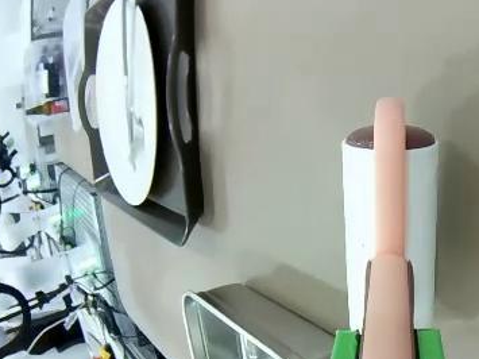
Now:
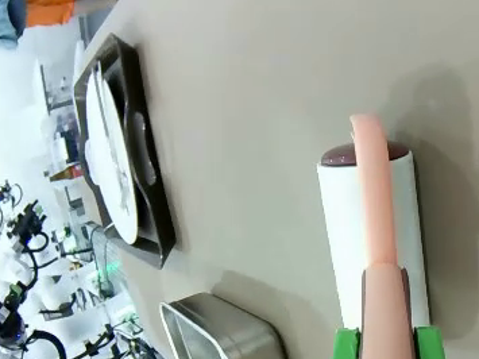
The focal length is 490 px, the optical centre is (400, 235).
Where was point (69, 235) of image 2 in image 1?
[33, 173]
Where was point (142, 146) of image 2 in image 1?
[181, 93]
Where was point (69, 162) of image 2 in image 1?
[49, 97]
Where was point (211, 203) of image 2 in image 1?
[281, 181]
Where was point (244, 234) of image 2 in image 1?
[332, 229]
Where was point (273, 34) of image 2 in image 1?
out of view
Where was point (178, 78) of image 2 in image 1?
[264, 18]
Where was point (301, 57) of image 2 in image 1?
out of view
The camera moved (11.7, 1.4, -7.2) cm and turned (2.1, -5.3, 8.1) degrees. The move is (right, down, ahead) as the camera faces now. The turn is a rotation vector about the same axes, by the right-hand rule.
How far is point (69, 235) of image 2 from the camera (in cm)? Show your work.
Same point in image 1: (33, 173)
Lens distortion: too large to triangulate
Estimated depth ≈ 330.7 cm
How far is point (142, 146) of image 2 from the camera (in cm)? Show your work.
Same point in image 1: (181, 93)
Lens distortion: too large to triangulate
Estimated depth ≈ 50.4 cm
